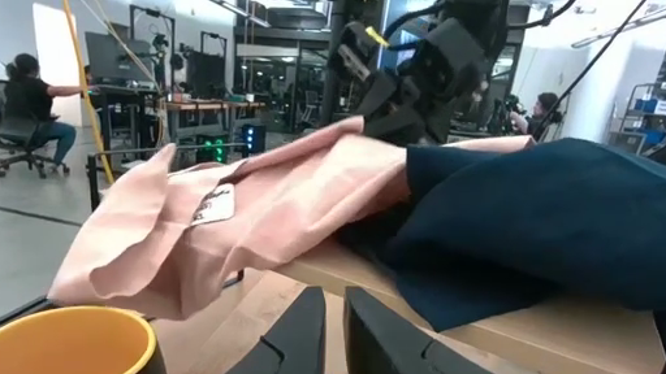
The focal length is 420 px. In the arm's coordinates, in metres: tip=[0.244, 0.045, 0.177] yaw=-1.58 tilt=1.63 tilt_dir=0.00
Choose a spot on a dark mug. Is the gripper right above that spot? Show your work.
Dark mug: pixel (72, 349)
Spot straight below the gripper: below the picture
Offset right in the picture ≈ -0.135 m
Offset up in the picture ≈ 0.120 m
Picture right, in the arm's axes = (cos(yaw), sin(yaw)) = (cos(-1.58), sin(-1.58)) = (-0.009, -1.000)
Picture up, in the arm's axes = (-sin(yaw), cos(yaw)) = (1.000, -0.009)
Move = offset right * picture right + offset up * picture up = -0.135 * (-0.009, -1.000) + 0.120 * (1.000, -0.009) = (0.121, 0.134) m
Target = tip + move = (0.244, 0.045) + (0.121, 0.134) = (0.365, 0.179) m
Length of the move = sqrt(0.121^2 + 0.134^2) = 0.181 m
Lined up (within 0.02 m)? 0.181 >= 0.02, so no
